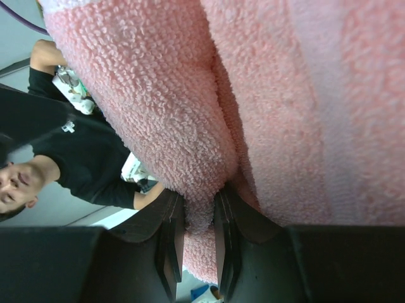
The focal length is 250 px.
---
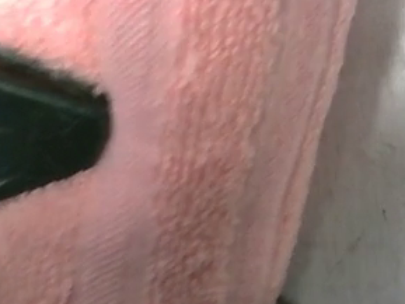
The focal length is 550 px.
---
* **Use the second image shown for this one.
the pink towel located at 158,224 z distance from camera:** 9.5 cm
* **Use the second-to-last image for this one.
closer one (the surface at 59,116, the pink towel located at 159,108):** the pink towel located at 159,108
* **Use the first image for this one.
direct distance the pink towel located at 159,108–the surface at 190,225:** 6.2 cm
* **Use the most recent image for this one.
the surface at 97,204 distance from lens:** 9.5 cm
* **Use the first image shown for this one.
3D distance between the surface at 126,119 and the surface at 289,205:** 7.3 cm
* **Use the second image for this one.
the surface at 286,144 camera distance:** 10.5 cm
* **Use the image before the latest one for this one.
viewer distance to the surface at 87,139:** 110.9 cm
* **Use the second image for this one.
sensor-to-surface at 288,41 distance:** 9.8 cm
